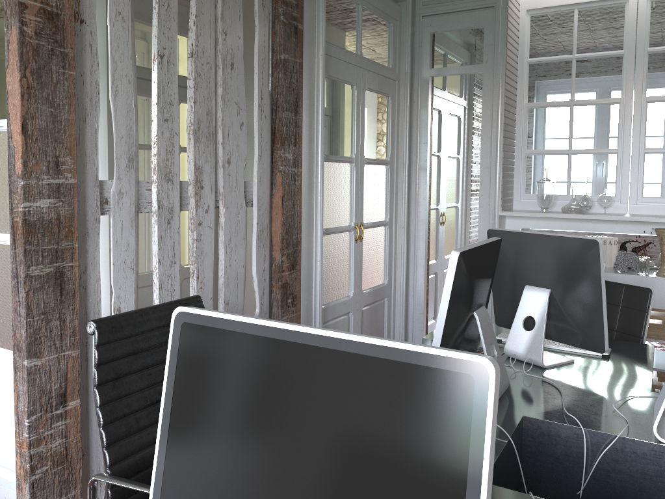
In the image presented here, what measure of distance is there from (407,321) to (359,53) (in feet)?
6.31

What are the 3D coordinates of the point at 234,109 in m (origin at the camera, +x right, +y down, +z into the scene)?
(-0.42, -0.61, 2.46)

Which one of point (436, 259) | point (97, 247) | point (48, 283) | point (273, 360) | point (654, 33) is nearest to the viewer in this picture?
point (273, 360)

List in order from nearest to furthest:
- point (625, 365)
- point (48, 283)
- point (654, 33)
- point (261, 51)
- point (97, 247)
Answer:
1. point (48, 283)
2. point (97, 247)
3. point (625, 365)
4. point (261, 51)
5. point (654, 33)

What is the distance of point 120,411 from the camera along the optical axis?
1582 millimetres

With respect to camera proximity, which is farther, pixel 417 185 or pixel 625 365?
pixel 417 185

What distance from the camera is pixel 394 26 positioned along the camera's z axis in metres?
3.80

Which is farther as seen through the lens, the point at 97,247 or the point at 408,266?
the point at 408,266

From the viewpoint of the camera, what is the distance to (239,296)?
2595 millimetres

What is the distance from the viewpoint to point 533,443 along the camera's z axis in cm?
169

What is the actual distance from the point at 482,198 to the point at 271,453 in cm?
334

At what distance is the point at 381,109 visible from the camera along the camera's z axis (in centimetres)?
375

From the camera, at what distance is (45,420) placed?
176cm

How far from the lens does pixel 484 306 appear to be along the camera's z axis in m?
1.88

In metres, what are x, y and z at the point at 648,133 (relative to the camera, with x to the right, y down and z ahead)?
(2.02, -0.75, 3.65)

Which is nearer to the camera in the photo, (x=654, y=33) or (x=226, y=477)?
(x=226, y=477)

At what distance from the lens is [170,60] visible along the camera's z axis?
2.12m

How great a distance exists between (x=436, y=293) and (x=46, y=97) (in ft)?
12.3

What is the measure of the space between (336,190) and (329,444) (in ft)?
8.70

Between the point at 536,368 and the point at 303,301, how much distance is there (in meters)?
1.25

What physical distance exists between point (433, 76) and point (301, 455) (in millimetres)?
3620

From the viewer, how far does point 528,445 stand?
5.57 feet

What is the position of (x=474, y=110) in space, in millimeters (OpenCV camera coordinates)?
(1335, -1298, 5332)
